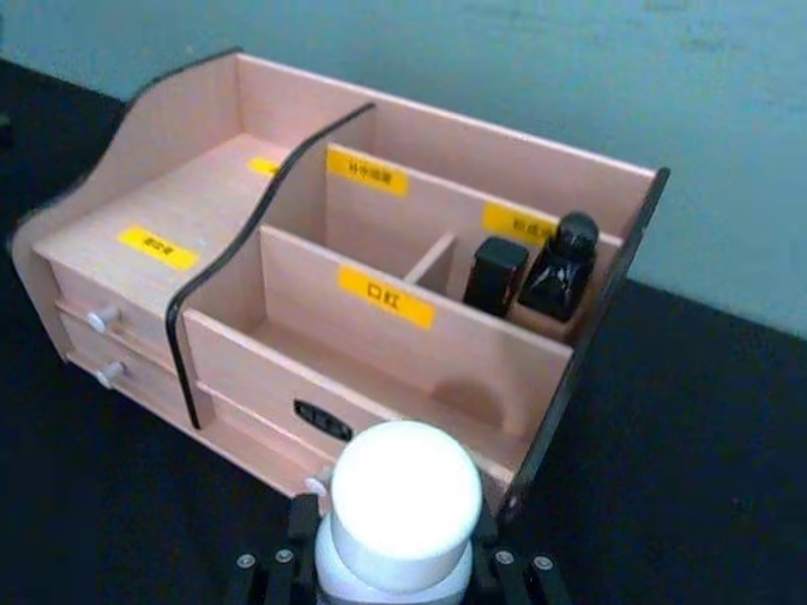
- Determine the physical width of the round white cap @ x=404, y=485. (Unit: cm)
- ~3.2cm
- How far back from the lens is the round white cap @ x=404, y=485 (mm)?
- ~121mm
